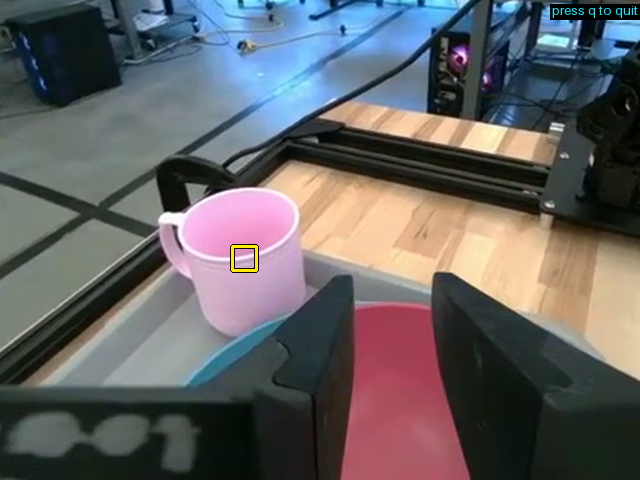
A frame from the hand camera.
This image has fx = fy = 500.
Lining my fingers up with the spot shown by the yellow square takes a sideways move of 3 in to the left.
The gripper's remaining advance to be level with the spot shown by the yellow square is 8 in.
